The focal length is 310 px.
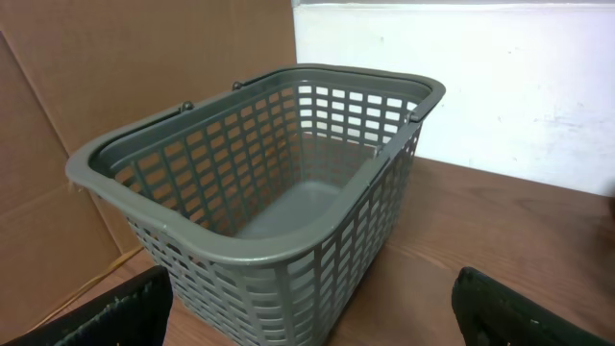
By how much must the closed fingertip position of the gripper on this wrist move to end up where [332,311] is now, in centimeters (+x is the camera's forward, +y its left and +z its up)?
(27.9, -2.8, -13.3)

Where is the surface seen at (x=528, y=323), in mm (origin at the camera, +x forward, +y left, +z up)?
(62, -44, -30)

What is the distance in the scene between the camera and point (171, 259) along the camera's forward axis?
322 millimetres

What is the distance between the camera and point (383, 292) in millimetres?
482

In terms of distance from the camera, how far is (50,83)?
1.332 ft

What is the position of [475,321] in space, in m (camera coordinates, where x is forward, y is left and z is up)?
(0.083, -0.044, -0.040)

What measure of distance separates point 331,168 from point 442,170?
301mm

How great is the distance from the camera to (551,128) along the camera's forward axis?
641 millimetres

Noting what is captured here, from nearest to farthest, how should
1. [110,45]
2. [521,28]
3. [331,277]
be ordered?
1. [331,277]
2. [110,45]
3. [521,28]

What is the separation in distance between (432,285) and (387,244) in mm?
105

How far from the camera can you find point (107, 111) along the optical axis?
473 mm

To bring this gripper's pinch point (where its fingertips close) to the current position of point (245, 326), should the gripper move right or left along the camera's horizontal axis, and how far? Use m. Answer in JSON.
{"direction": "left", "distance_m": 0.065}

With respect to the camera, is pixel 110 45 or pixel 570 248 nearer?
pixel 110 45

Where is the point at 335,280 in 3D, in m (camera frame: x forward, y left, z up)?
(0.332, -0.028, -0.114)

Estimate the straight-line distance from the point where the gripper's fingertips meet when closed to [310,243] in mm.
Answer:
103

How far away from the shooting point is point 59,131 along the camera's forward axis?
42.7 centimetres

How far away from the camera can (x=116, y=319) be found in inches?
2.81

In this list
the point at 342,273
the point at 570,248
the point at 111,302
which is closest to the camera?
the point at 111,302

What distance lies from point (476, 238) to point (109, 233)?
646 mm

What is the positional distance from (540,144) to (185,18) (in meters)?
0.754

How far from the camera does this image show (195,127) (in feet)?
1.423

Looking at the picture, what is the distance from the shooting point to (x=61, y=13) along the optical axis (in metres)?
0.399

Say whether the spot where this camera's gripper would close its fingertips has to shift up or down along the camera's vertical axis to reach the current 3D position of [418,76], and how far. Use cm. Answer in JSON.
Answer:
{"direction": "up", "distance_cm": 18.7}

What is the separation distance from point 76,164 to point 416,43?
0.677 meters

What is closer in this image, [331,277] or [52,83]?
[331,277]

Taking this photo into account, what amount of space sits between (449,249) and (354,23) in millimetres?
552
